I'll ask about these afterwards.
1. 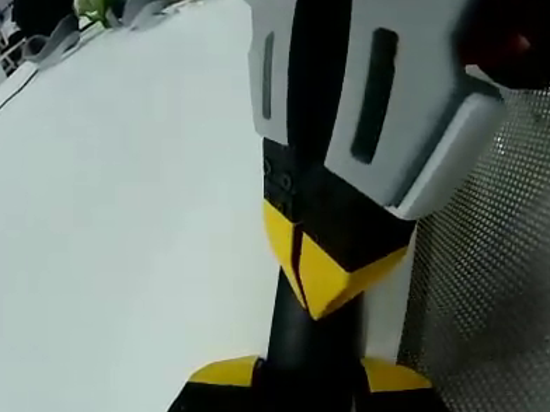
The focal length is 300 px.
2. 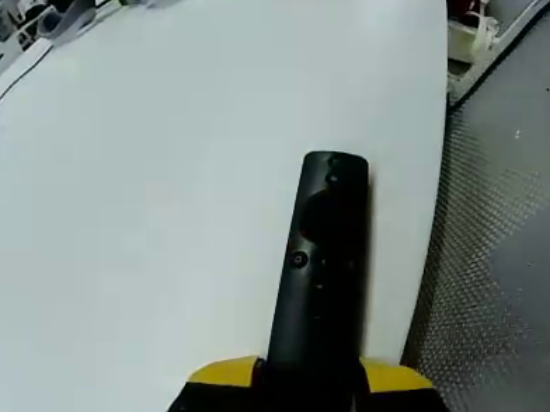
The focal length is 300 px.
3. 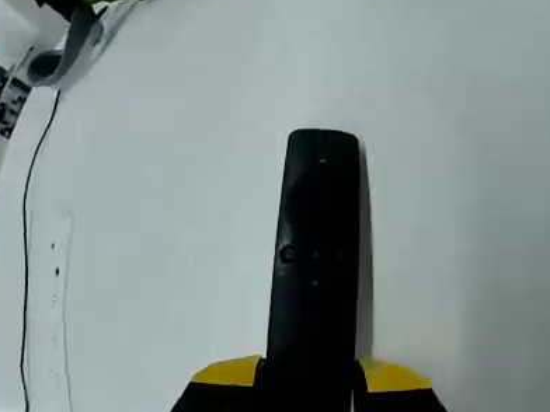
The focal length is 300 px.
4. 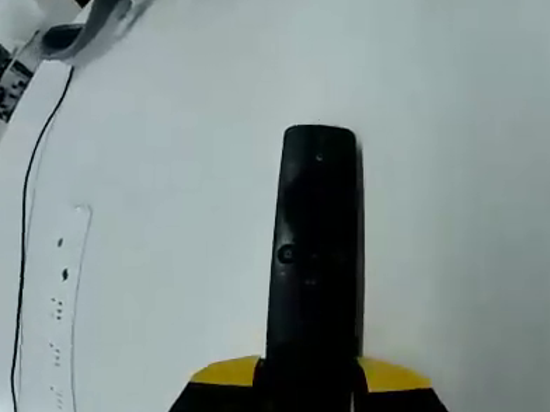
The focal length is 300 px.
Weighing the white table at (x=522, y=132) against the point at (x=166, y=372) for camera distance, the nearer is the white table at (x=522, y=132).
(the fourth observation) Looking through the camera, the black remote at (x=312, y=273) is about 12 centimeters away.
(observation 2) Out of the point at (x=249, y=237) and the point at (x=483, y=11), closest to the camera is the point at (x=249, y=237).
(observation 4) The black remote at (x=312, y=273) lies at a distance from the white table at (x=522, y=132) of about 15 centimeters.
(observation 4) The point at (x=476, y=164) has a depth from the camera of 13 centimeters.
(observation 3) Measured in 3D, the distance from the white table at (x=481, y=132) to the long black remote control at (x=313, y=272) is 12 centimeters.
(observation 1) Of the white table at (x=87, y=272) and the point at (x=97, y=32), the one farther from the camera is the point at (x=97, y=32).
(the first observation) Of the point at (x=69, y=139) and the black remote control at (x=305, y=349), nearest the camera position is the black remote control at (x=305, y=349).
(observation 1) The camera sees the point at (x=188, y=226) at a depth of 17 centimeters.
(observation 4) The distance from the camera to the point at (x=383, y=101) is 16 centimeters.
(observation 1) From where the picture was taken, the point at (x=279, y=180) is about 9 centimeters away.
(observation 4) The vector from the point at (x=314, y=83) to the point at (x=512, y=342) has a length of 19 centimeters.
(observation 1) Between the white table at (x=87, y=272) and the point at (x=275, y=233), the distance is 14 centimeters.
